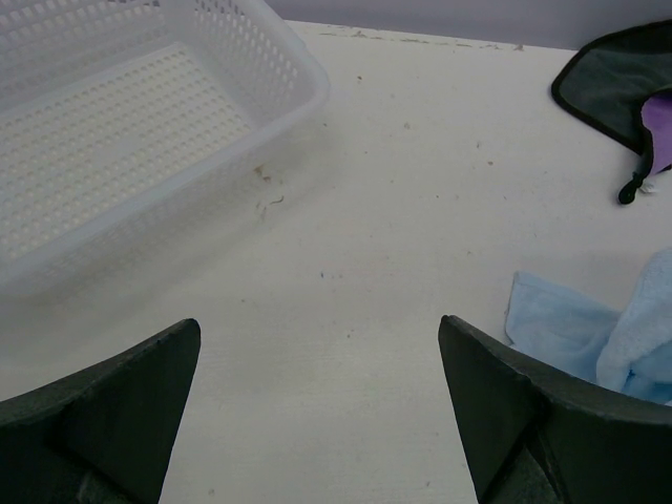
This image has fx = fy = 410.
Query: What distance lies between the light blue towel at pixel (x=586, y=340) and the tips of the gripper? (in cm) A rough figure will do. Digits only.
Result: 37
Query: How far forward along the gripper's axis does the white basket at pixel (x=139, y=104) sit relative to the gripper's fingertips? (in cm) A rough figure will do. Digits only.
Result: 33
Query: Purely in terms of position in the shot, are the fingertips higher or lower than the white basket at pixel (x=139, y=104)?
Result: lower
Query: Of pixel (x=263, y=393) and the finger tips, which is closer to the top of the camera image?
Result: the finger tips
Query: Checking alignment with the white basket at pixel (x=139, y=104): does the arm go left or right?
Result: left
